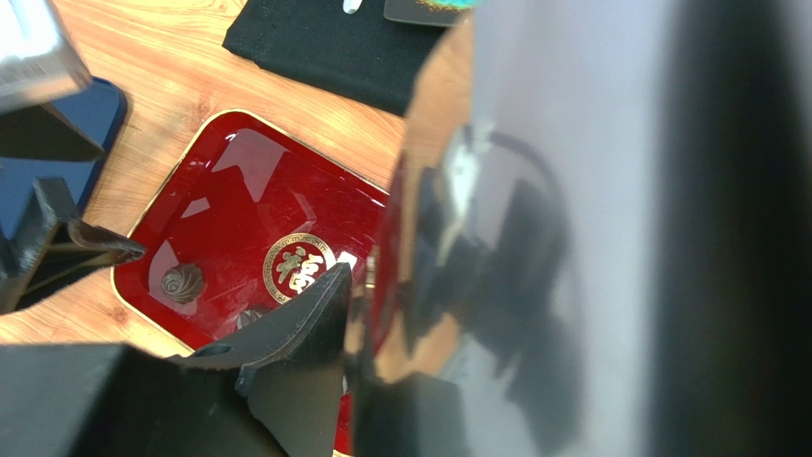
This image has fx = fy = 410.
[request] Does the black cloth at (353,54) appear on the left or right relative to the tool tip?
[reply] Left
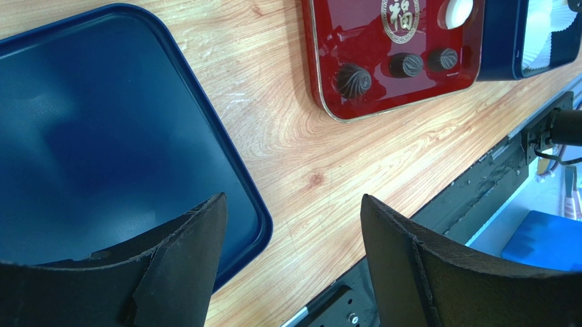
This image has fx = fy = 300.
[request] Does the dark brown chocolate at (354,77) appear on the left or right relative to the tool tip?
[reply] Right
